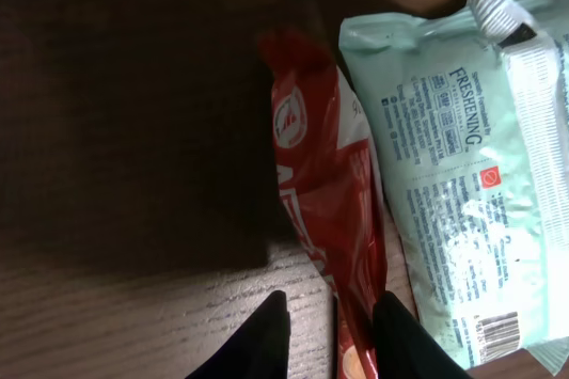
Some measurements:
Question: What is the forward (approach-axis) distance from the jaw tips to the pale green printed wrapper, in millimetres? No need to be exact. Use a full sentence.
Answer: The remaining forward travel before the fingers are even with the pale green printed wrapper is 22 mm.

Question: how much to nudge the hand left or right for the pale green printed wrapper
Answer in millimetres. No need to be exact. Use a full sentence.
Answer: Taken left-right from the claw, the pale green printed wrapper is located 24 mm to the right.

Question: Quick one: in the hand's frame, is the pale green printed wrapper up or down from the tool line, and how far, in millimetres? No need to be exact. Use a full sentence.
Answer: The TCP, moving up or down in the tool frame to center on the pale green printed wrapper, needs to go 62 mm up.

